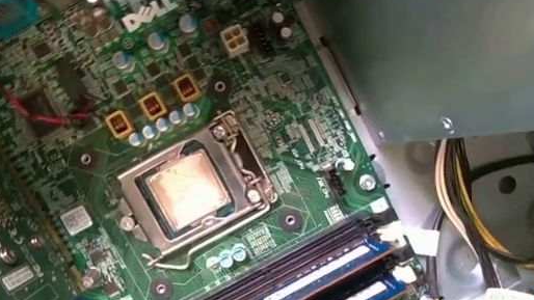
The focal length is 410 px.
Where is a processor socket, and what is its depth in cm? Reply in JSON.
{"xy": [203, 187], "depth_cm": 20.1}
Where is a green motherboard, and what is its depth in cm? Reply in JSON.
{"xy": [158, 142], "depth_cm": 20.0}
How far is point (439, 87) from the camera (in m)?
0.134
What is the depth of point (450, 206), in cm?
21.2
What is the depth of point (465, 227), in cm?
21.3
